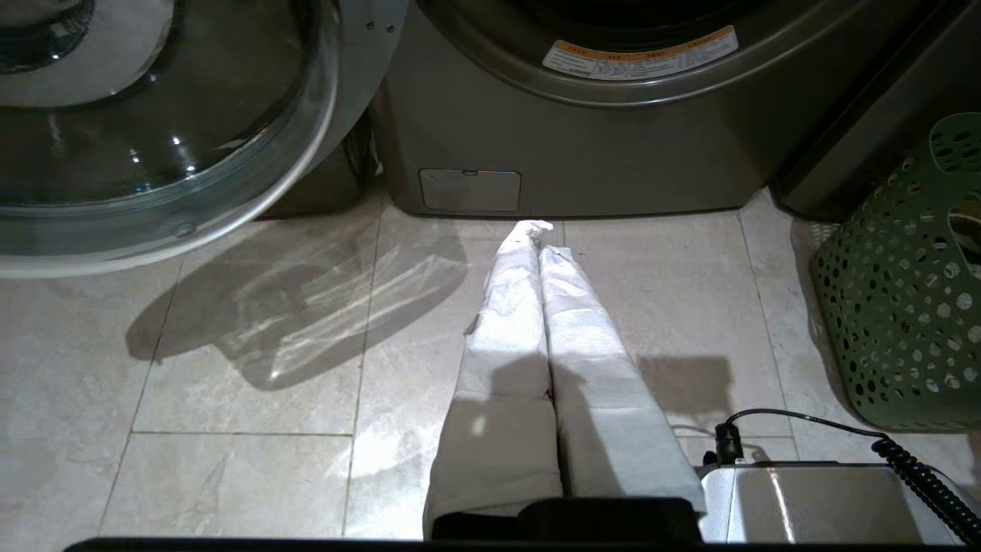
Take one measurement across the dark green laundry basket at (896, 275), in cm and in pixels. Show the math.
Physical size: about 36.7 cm
Endpoints: (896, 169), (896, 428)
Apparent size = 428 - 169 = 259 px
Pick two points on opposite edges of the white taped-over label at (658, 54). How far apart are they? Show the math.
Physical size: about 24.4 cm
Endpoints: (543, 64), (737, 48)
Apparent size = sqrt((737 - 543)^2 + (64 - 48)^2) = 195 px
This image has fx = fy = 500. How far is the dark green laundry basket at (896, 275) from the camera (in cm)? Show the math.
Distance from the camera = focal length * physical size / apparent size = 500 * 36.7 / 259 = 70.8 cm
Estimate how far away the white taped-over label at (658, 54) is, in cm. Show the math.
Distance from the camera = focal length * physical size / apparent size = 500 * 24.4 / 195 = 62.6 cm
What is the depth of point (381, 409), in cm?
75.2
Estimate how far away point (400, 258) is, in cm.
86.4
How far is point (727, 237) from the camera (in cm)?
90.3
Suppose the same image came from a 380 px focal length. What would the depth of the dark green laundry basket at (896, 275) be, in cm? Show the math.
Distance from the camera = focal length * physical size / apparent size = 380 * 36.7 / 259 = 53.8 cm
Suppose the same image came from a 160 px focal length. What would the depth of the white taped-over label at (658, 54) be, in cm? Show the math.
Distance from the camera = focal length * physical size / apparent size = 160 * 24.4 / 195 = 20.0 cm
